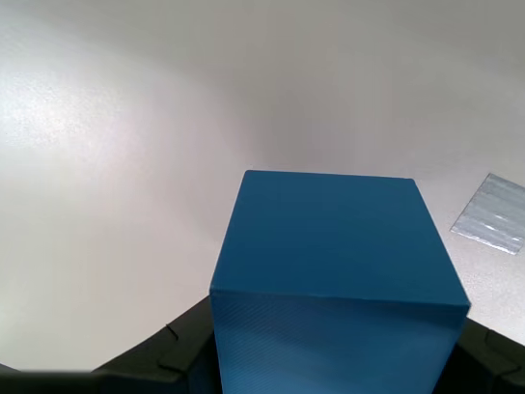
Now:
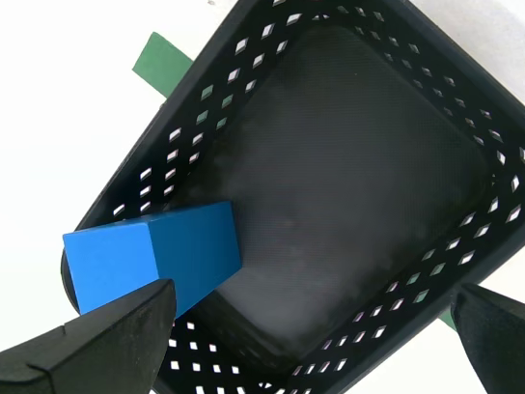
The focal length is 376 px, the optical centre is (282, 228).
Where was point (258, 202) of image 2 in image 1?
out of view
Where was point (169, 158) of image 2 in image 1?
out of view
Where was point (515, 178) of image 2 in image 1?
out of view
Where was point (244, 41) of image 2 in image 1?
out of view
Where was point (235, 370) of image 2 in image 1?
out of view
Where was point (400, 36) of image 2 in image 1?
out of view
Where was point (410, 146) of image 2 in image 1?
out of view
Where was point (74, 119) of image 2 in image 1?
out of view
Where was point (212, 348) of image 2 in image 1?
out of view
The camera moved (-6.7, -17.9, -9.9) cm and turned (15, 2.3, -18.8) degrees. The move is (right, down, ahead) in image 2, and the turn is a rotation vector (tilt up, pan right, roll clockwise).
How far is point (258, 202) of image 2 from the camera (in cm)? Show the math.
Match in image 1: out of view, so can't triangulate
Estimated depth ≈ 20.5 cm
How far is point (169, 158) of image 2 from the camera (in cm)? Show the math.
Match in image 1: out of view, so can't triangulate
Estimated depth ≈ 18.1 cm
